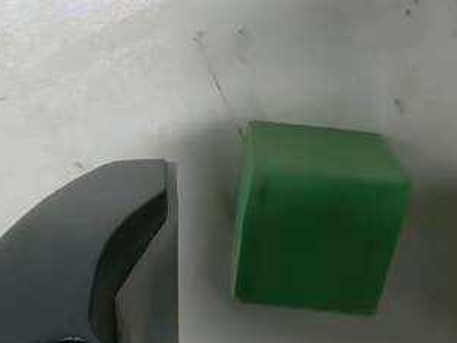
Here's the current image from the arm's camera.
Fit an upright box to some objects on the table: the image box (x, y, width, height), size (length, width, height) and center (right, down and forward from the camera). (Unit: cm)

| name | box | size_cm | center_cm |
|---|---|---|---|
| green cube | [232, 123, 179, 192] | [4.1, 4.0, 4.2] | [2.2, 1.0, 17.3] |

